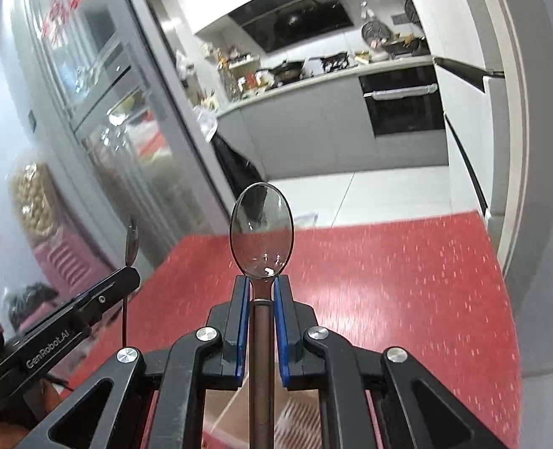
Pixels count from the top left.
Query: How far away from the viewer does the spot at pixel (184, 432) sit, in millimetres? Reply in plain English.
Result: 41 mm from the camera.
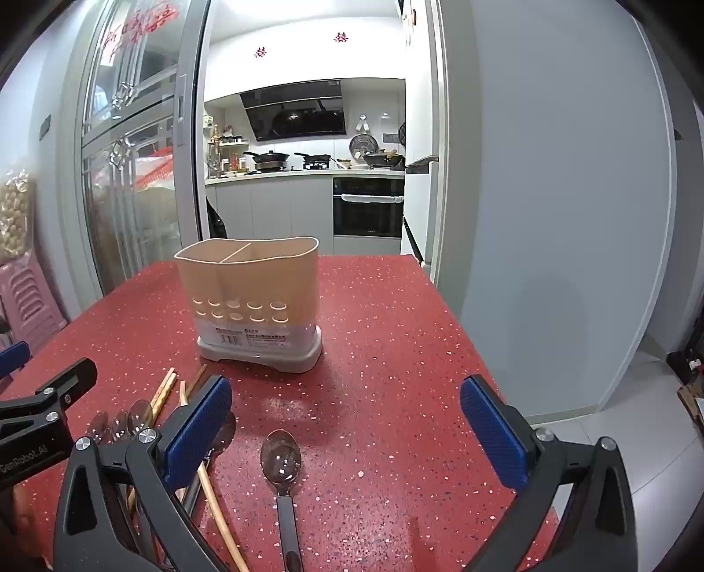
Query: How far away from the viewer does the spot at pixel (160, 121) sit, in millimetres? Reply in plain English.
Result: 527 mm from the camera.
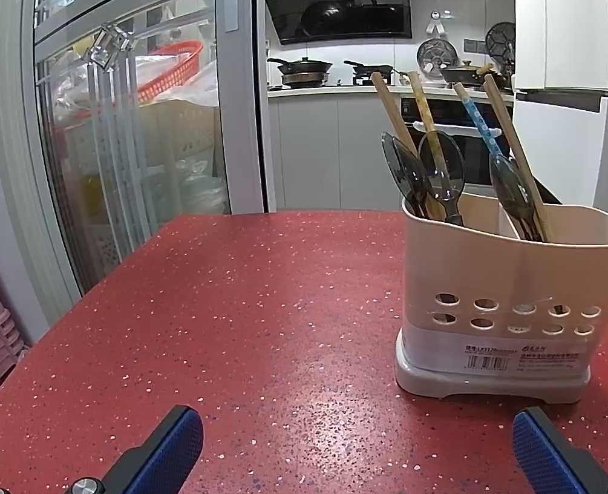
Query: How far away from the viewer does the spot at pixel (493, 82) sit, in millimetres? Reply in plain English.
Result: 248 mm from the camera.
